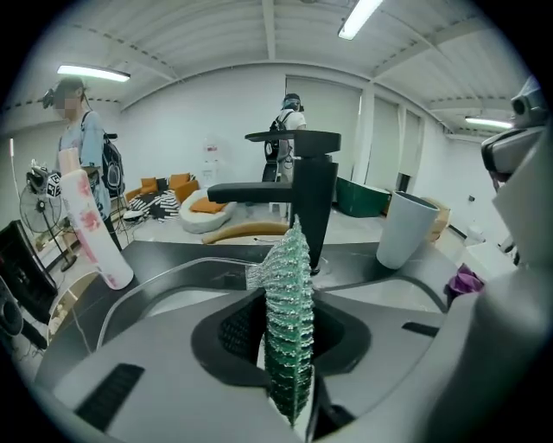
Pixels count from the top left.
Compute the depth of pixel (x=229, y=230) in camera coordinates. Use inches. Number only. 17.0
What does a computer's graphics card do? It processes and produces the images shown on the screen.
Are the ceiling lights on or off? They are on.
How far does the camera sit from the point near (x=314, y=195) in inches? Number only. 5.3
Estimate the distance from the camera to pixel (x=246, y=144). Use inches. Number only. 85.3
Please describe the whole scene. A fisheye camera looks past dark gripper parts and a ridged green object towards a bright white room. A pale cylinder with pink and red patterns is on the left, and a plain grey cup is on the right. Further back are two people with headgear and backpacks, a fan, and seating with orange cushions.
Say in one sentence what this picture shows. A wide-angle view from a gripper shows a ridged green see-through object up close, with a white room and two people wearing headgear behind it.
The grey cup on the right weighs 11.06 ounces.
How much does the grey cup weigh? 11.06 ounces
Find the distance between pixel (x=187, y=127) and the camera. Use inches. Number only. 74.8
